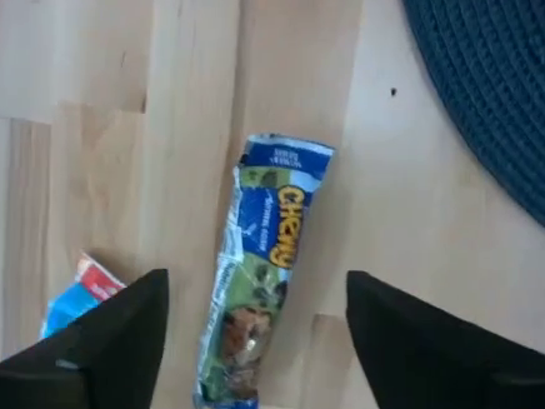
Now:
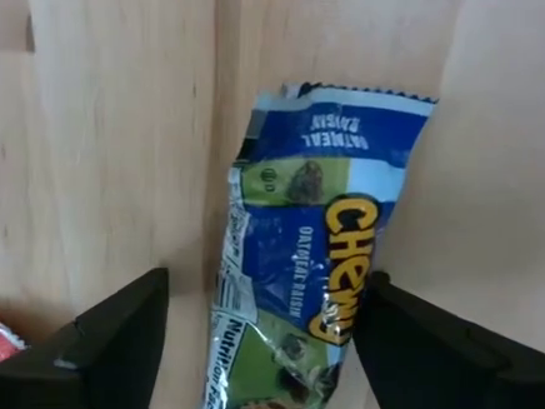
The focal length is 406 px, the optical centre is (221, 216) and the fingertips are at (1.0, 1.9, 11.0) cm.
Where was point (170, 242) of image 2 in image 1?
[200, 216]
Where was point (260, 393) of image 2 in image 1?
[242, 302]
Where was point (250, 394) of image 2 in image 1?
[236, 303]
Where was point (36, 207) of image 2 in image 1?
[128, 193]
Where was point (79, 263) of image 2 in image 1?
[146, 229]
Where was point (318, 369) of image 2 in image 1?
[274, 285]
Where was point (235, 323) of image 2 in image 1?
[230, 263]
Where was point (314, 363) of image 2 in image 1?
[272, 281]
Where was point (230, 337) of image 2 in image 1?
[227, 270]
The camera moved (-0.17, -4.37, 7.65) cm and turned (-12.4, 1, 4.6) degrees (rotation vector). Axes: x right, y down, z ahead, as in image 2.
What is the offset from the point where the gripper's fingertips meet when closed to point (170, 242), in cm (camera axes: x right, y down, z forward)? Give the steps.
In image 1: (200, 216)
Lens distortion: small
Corrected for the turn = (200, 216) rotated by (12.4, -1, -4.6) degrees = (189, 129)
Disparity in y = 129 − 242 = -113 px
Pixels from centre = 129 − 216 = -87 px
Depth = (focal length × move down − pixels from centre × move ahead) ÷ disparity = (406 × (-4.37) − (-87) × 7.65) ÷ (-113) = (-1774.22 − (-665.55)) ÷ (-113) = -1108.67 ÷ (-113) = 9.8 cm
Right of the camera = (x − centre x) × depth ÷ focal length = (170 − 221) × 9.8 ÷ 406 = -1.2 cm
Down from the camera = (y − centre y) × depth ÷ focal length = (242 − 216) × 9.8 ÷ 406 = 0.6 cm
From the fingertips = (right, down, depth) − fingertips = (-1.2, 0.6, 9.8) − (1.0, 1.9, 11.0) = (-2.2, -1.3, -1.2) cm
If I closed now, would that point be between the fingertips? maybe
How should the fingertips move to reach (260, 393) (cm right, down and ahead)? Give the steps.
In image 1: (242, 302)
Lens distortion: small
Corrected for the turn = (242, 302) rotated by (12.4, -1, -4.6) degrees = (238, 211)
Disparity in y = 211 − 393 = -182 px
Pixels from centre = 211 − 216 = -5 px
Depth = (focal length × move down − pixels from centre × move ahead) ÷ disparity = (406 × (-4.37) − (-5) × 7.65) ÷ (-182) = (-1774.22 − (-38.25)) ÷ (-182) = -1735.97 ÷ (-182) = 9.5 cm
Right of the camera = (x − centre x) × depth ÷ focal length = (260 − 221) × 9.5 ÷ 406 = 0.9 cm
Down from the camera = (y − centre y) × depth ÷ focal length = (393 − 216) × 9.5 ÷ 406 = 4.1 cm
From the fingertips = (right, down, depth) − fingertips = (0.9, 4.1, 9.5) − (1.0, 1.9, 11.0) = (-0.1, 2.2, -1.5) cm
If I closed now, would that point be between the fingertips? maybe
